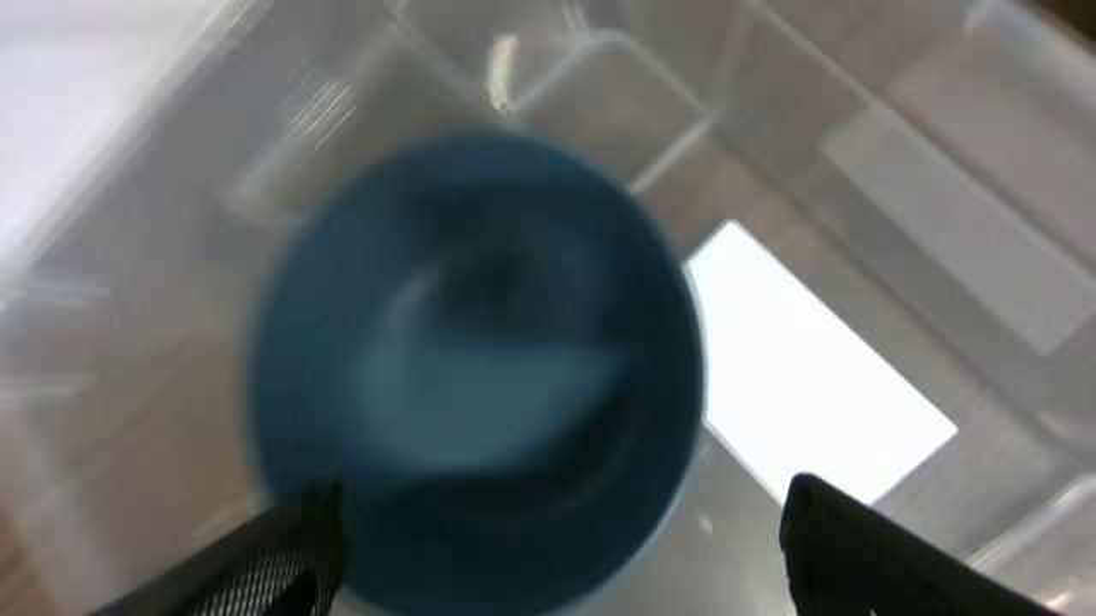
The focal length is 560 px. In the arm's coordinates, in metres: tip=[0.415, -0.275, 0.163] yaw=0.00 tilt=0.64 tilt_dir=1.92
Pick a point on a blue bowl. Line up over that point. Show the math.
Blue bowl: at (476, 377)
Going straight down, the gripper lands at: (624, 442)
Offset right in the picture ≈ -0.061 m
Offset up in the picture ≈ 0.024 m
Picture right, in the arm's axes = (cos(yaw), sin(yaw)) = (cos(0.00), sin(0.00)) = (1.000, 0.000)
Picture up, in the arm's axes = (-sin(yaw), cos(yaw)) = (0.000, 1.000)
Move = offset right * picture right + offset up * picture up = -0.061 * (1.000, 0.000) + 0.024 * (0.000, 1.000) = (-0.061, 0.024) m
Target = tip + move = (0.415, -0.275) + (-0.061, 0.024) = (0.354, -0.251) m
Distance to move = sqrt((-0.061)^2 + 0.024^2) = 0.066 m
Lined up before the move (within 0.02 m)? 0.066 >= 0.02, so no
